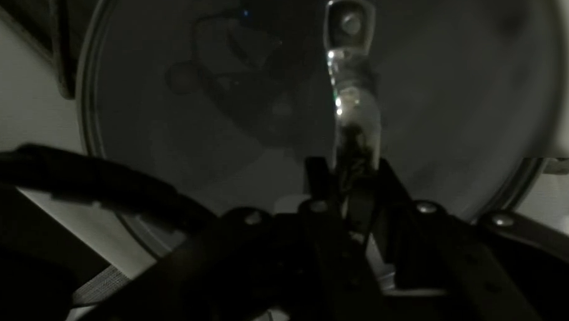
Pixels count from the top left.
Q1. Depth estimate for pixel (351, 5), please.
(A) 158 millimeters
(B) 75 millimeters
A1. A

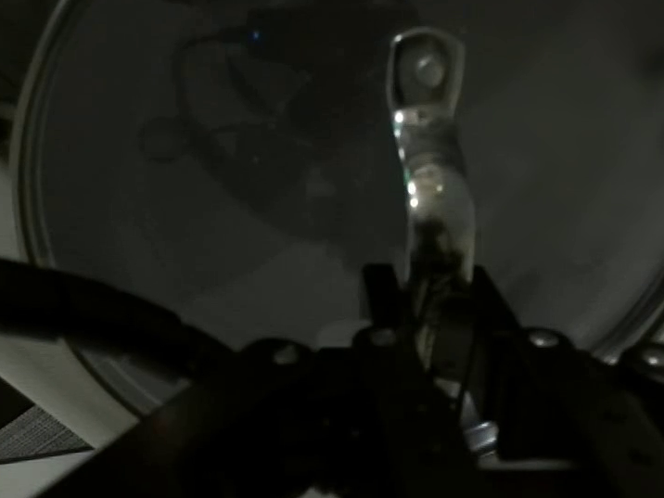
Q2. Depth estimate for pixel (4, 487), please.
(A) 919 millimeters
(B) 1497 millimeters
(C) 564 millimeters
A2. C

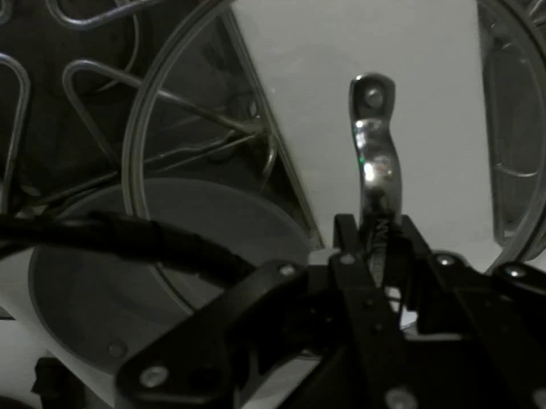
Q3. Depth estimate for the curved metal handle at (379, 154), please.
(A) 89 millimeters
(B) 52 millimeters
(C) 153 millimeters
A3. C

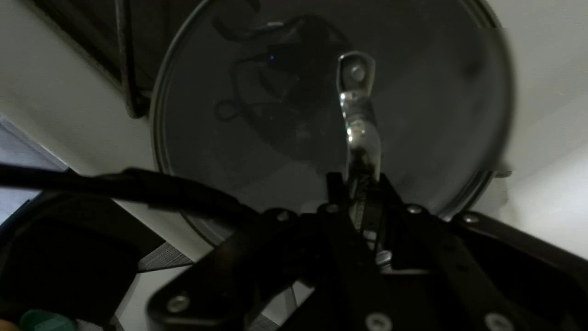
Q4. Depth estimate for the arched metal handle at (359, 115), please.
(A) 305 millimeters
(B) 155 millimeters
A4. B

